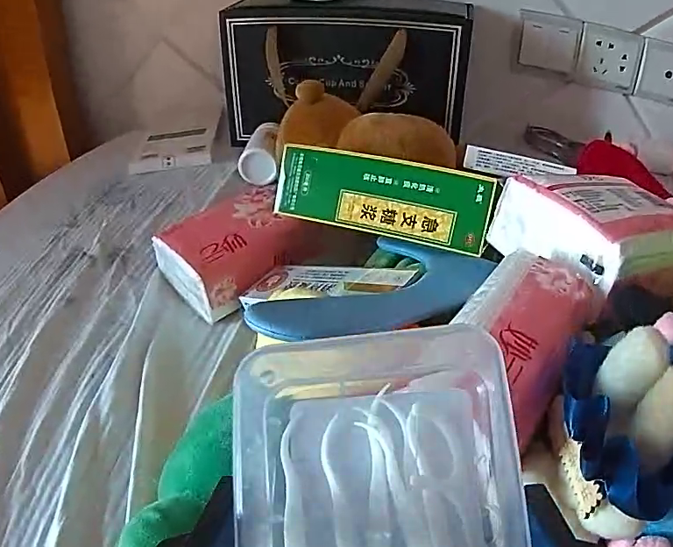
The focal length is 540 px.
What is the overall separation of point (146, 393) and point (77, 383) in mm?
62

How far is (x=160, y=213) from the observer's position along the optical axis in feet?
1.80

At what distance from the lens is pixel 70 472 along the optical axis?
307mm

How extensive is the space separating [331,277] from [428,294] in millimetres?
97

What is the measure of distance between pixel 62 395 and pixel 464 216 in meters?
0.31

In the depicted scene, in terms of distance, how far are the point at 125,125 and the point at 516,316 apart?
2.410ft

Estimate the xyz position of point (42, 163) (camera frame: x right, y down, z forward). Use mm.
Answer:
(-443, -179, 722)

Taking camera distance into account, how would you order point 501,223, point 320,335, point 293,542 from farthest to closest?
point 501,223 > point 320,335 > point 293,542

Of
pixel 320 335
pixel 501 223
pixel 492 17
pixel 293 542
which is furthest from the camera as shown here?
pixel 492 17

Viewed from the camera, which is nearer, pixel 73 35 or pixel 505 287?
pixel 505 287

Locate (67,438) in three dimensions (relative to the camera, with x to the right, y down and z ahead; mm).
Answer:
(-189, 107, 330)

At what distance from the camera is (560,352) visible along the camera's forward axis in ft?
0.67

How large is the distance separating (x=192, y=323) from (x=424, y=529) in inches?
13.60

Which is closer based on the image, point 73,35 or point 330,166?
point 330,166

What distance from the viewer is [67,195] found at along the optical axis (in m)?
0.60

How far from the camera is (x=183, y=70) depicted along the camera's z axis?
2.343 ft

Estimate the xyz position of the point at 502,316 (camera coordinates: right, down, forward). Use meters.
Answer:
(0.069, 0.017, 0.216)

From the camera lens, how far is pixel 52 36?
630 mm

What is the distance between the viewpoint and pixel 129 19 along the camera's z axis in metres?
0.67

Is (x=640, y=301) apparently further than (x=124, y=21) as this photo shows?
No

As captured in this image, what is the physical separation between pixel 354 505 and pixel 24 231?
582 millimetres

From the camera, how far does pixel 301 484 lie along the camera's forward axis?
0.10 meters

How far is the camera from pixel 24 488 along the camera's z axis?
29.7 centimetres
